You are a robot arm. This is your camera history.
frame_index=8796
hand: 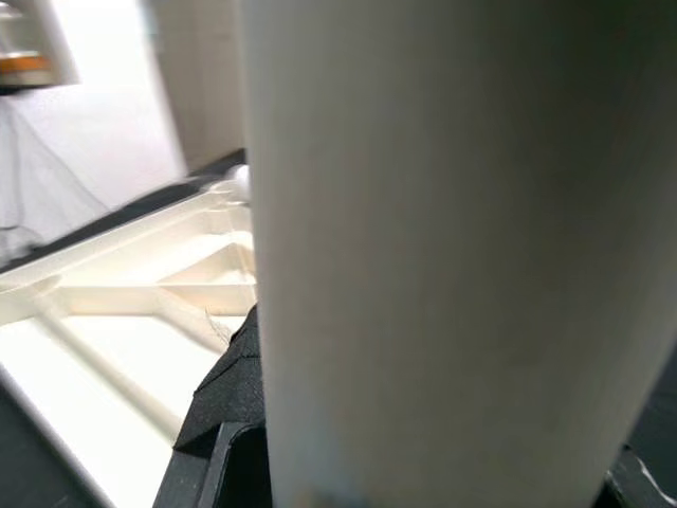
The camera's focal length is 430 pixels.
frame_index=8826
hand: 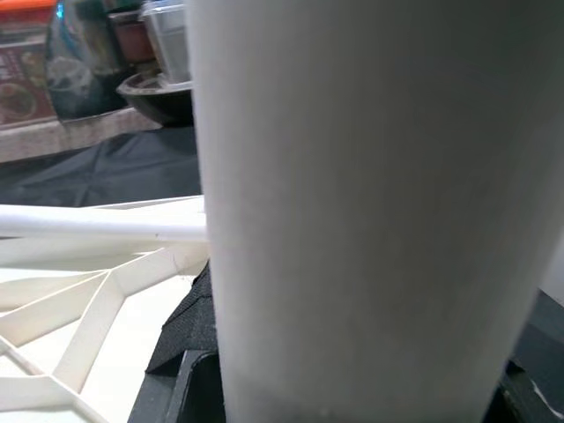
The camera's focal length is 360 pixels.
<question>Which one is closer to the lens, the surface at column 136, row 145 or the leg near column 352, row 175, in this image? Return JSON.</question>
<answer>{"answer": "leg near column 352, row 175"}</answer>
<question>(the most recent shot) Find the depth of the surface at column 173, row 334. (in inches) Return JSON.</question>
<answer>{"answer_in": 2.6}</answer>
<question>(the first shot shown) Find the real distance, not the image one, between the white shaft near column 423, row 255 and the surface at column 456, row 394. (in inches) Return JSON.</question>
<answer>{"answer_in": 0.7}</answer>
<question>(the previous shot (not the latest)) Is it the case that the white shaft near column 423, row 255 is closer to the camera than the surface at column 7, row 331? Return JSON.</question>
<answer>{"answer": true}</answer>
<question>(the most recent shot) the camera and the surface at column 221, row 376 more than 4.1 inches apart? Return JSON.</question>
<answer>{"answer": false}</answer>
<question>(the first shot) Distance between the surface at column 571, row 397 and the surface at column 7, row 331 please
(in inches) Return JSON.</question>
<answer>{"answer_in": 12.8}</answer>
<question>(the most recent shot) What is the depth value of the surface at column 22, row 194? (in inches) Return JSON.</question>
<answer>{"answer_in": 19.1}</answer>
